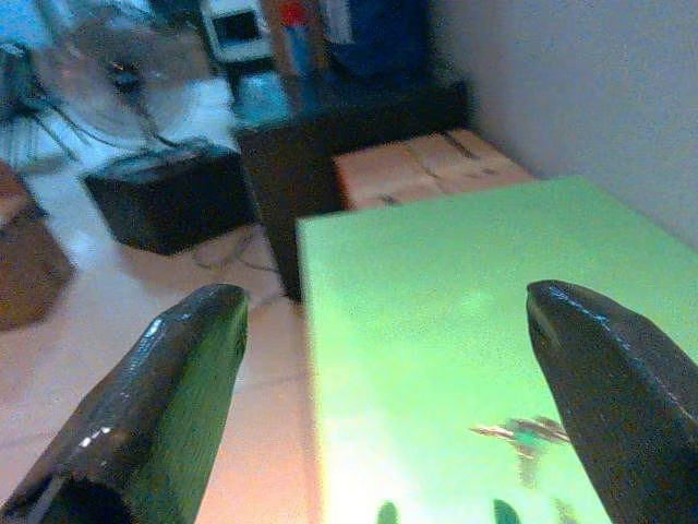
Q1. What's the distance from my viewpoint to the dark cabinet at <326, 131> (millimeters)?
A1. 925

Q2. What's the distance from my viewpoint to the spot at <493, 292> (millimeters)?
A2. 496

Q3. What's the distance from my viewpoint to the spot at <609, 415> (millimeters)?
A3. 73

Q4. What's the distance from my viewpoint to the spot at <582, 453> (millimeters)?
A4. 81

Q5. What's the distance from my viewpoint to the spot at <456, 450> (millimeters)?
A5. 355

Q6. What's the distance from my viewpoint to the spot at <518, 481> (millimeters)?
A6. 328

